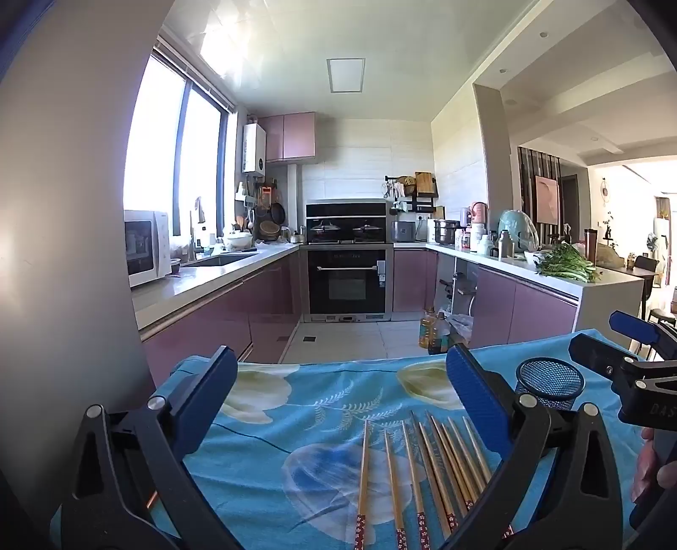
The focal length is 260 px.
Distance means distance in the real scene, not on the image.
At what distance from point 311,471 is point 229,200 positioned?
2399 mm

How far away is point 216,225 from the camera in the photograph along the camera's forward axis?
221.3 cm

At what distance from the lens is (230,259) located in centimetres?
165.9

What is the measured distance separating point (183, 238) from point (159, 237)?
671mm

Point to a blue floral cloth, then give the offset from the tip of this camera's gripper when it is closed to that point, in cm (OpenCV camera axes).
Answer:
(296, 427), offset (-5.4, 15.4, 14.5)

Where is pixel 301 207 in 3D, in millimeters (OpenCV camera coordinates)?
(-462, -754, 2921)

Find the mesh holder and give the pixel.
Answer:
(550, 383)

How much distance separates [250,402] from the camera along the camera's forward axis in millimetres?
317

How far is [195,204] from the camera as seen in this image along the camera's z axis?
1.25 m

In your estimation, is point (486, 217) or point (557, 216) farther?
point (557, 216)

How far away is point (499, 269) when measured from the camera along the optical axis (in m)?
1.15

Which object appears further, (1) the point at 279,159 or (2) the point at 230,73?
(1) the point at 279,159

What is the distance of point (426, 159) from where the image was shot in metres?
2.83

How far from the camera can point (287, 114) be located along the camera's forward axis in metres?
2.50

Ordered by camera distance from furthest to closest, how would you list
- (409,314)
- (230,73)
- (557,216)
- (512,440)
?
(557,216) → (409,314) → (230,73) → (512,440)

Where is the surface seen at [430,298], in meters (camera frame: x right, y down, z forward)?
(0.878, 0.249, 2.480)

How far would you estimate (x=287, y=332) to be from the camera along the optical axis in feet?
6.81

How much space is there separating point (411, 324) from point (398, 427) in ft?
7.62

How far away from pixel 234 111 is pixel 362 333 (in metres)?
2.48
